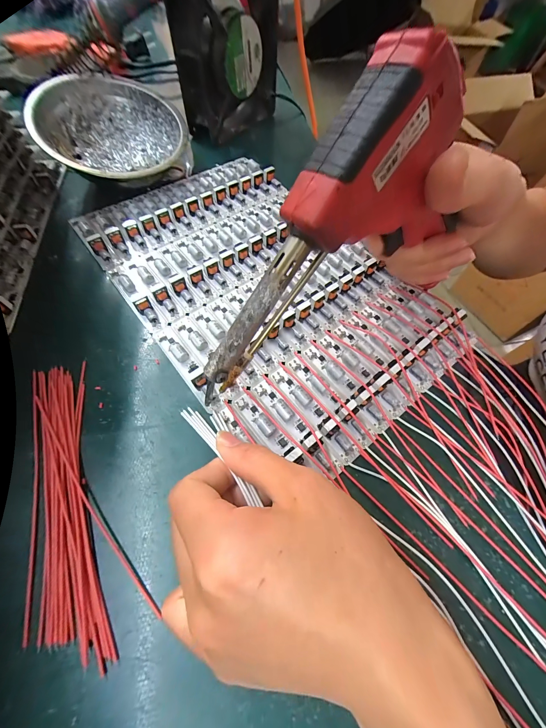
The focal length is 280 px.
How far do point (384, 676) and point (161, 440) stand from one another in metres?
0.142

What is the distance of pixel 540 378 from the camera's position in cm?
23.5

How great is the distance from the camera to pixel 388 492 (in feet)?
0.533

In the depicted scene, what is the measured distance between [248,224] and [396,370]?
185 millimetres

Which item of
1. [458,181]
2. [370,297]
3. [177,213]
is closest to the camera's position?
[458,181]

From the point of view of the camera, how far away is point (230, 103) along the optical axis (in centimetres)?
33.9

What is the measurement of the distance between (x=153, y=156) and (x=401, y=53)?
26.5cm

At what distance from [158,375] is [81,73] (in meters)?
0.331

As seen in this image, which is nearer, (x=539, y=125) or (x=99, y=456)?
(x=99, y=456)

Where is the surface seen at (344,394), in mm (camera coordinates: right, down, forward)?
(47, 20, 189)

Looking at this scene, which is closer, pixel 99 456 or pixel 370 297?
pixel 99 456

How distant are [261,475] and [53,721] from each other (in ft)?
0.421

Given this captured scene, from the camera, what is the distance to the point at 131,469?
6.39 inches

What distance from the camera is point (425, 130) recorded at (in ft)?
0.397

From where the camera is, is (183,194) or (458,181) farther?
(183,194)

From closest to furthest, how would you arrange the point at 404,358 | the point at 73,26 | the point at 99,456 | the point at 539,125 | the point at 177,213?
the point at 99,456 < the point at 404,358 < the point at 177,213 < the point at 73,26 < the point at 539,125

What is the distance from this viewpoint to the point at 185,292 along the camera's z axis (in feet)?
0.710

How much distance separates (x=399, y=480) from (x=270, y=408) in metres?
0.087

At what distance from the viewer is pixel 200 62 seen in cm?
28.5

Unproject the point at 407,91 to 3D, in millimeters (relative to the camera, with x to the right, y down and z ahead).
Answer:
(50, -102, 106)

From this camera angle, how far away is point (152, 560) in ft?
0.469

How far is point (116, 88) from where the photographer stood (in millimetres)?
295

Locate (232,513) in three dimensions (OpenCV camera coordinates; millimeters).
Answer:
(-14, 53, 101)
